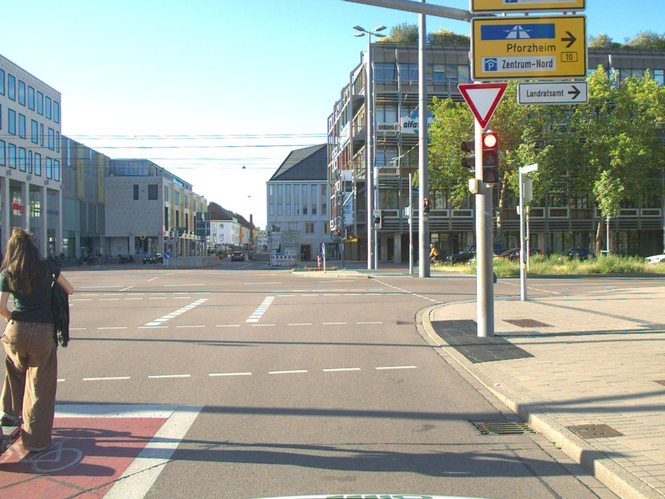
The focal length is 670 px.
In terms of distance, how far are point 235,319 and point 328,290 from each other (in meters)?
8.93

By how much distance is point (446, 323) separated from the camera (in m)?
13.2

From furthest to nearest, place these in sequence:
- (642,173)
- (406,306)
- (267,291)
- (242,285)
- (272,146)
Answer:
1. (642,173)
2. (272,146)
3. (242,285)
4. (267,291)
5. (406,306)

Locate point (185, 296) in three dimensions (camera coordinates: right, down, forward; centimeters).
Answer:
(-438, 133, 2017)

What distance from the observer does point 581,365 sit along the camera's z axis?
8.30 meters

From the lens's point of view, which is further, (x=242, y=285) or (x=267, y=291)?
(x=242, y=285)

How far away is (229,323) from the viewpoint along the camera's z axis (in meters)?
13.2

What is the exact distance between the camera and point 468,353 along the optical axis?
9591 mm

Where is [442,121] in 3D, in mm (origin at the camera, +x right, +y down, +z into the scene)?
(9580, -10646, 58192)

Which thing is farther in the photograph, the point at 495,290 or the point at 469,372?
the point at 495,290

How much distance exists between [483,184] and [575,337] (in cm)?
5752

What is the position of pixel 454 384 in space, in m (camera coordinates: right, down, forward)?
(1.37, 1.44, 7.51)

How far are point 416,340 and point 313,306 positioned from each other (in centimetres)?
621

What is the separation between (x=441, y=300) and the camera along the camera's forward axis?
19.0 metres

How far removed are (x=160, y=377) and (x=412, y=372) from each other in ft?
9.80

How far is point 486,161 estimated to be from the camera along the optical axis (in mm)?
55759

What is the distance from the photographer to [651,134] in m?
59.4

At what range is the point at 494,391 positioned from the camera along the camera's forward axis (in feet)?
23.7

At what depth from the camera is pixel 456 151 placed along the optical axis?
60.2m

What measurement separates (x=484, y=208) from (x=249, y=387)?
62.9 metres

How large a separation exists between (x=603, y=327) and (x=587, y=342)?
83.4 inches

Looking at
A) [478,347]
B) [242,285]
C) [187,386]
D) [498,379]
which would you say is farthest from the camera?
[242,285]
